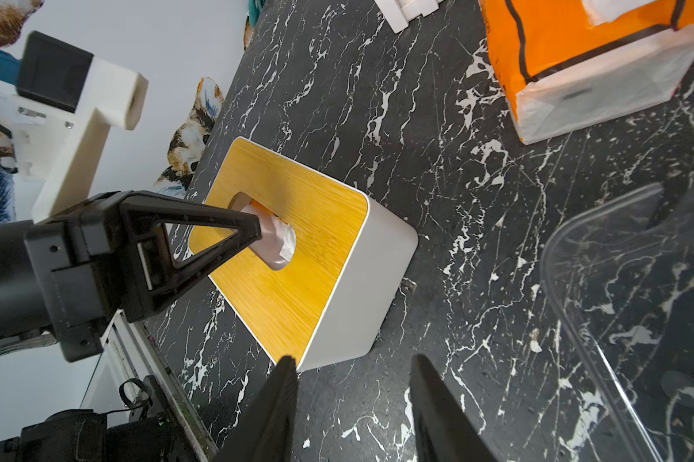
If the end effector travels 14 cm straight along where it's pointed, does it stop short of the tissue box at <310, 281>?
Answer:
No.
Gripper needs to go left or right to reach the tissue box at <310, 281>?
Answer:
left
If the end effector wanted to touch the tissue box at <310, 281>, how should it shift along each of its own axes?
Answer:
Left 3.3 cm; down 5.4 cm; forward 10.2 cm.
